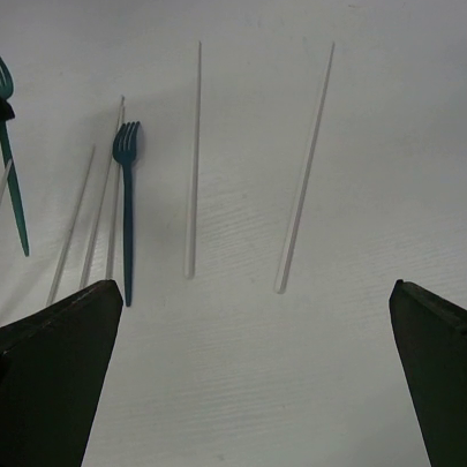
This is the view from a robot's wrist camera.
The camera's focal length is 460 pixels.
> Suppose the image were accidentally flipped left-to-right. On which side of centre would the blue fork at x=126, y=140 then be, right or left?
right
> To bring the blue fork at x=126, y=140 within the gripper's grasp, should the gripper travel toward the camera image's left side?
yes
